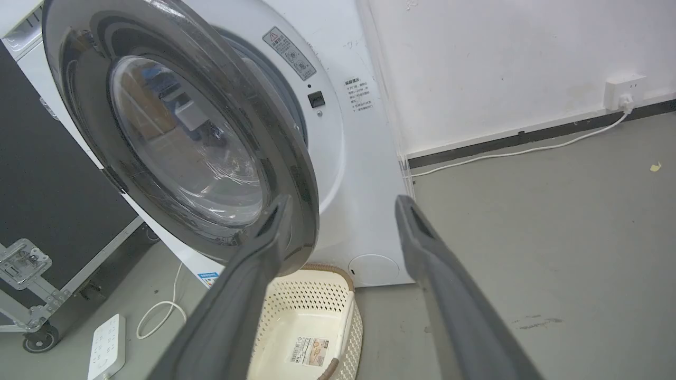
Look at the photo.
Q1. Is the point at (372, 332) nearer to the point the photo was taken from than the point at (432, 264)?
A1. no

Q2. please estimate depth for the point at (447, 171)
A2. 93.8 cm

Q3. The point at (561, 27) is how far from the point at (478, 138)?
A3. 37.8 cm

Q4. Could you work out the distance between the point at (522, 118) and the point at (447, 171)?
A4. 29.5 cm

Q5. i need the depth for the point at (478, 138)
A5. 90.8 cm

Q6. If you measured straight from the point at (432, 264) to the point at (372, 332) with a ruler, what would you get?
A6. 57.2 cm

